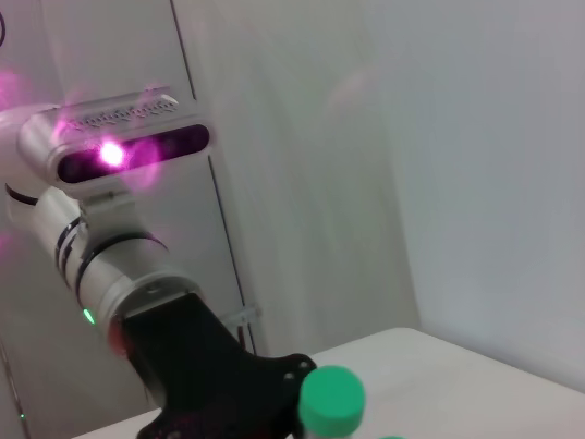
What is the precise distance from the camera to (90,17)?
1986 millimetres

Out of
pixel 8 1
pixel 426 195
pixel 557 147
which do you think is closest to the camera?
pixel 557 147

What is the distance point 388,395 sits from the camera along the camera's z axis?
706mm

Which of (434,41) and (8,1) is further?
(8,1)

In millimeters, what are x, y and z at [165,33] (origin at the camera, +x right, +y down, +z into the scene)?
(-385, -565, 2022)

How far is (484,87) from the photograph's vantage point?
2.304 feet

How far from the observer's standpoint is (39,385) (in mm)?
2028

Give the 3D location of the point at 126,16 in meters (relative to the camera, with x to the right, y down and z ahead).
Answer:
(-0.493, -0.606, 2.001)

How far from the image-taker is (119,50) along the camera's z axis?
2.011m

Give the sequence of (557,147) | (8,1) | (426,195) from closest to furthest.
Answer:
(557,147) → (426,195) → (8,1)

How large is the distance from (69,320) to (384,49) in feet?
4.935

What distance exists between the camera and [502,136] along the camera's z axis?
0.690 metres

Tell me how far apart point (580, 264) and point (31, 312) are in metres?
1.741

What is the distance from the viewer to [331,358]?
838 mm

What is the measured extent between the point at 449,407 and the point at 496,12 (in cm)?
40.1

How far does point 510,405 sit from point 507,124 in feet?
0.928

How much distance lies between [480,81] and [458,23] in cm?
7.3

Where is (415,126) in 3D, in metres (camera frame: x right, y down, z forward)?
(0.157, -0.118, 0.837)

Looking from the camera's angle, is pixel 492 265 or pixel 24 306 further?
pixel 24 306

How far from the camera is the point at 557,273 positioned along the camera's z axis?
65.5 cm

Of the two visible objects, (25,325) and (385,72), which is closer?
(385,72)

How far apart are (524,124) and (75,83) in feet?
5.343

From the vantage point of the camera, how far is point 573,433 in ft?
1.854
